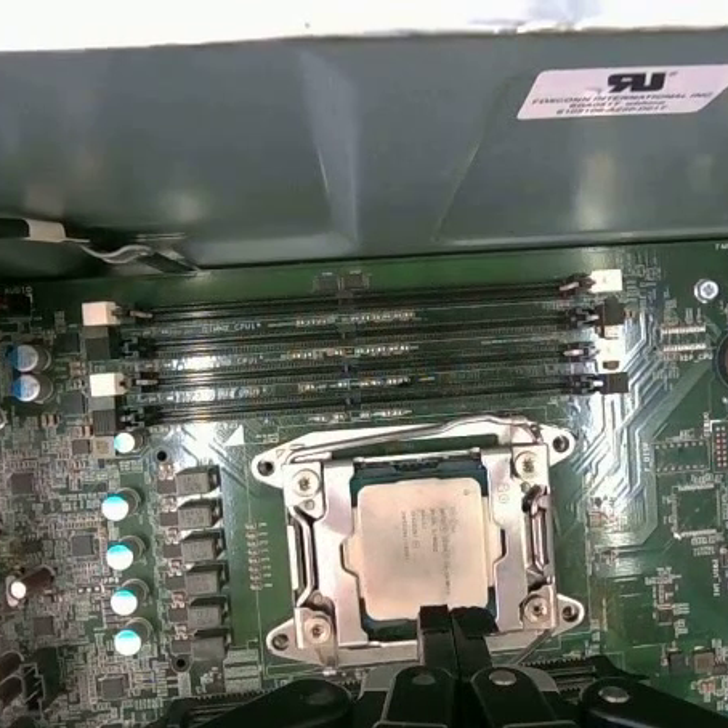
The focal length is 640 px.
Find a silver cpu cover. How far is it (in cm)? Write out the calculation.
Location: (392, 533)
Edges: (290, 553), (552, 528)
Apparent size = sqrt((552 - 290)**2 + (553 - 528)**2) = 263 px
True size ~ 8.2 cm
Distance = focal length * true size / apparent size = 640 * 8.2 / 263 = 20.0 cm
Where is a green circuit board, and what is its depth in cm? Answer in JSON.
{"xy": [691, 465], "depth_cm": 21.0}
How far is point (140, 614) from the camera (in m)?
0.20
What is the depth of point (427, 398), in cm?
20.2
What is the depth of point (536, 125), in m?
0.10
